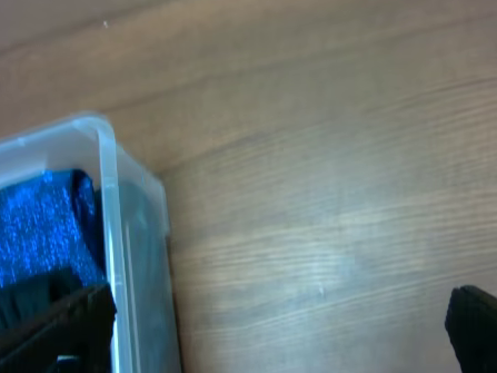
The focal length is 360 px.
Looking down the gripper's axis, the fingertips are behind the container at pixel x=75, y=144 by 250 millimeters.
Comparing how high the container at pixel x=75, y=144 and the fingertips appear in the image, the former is higher.
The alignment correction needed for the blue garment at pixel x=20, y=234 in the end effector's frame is 227 millimeters to the left and 108 millimeters down.
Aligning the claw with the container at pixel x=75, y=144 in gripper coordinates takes 198 millimeters to the left and 48 millimeters down.
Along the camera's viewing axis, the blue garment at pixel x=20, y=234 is 311 millimeters out.
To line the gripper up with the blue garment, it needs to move 227 millimeters to the left.
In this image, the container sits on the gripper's left.
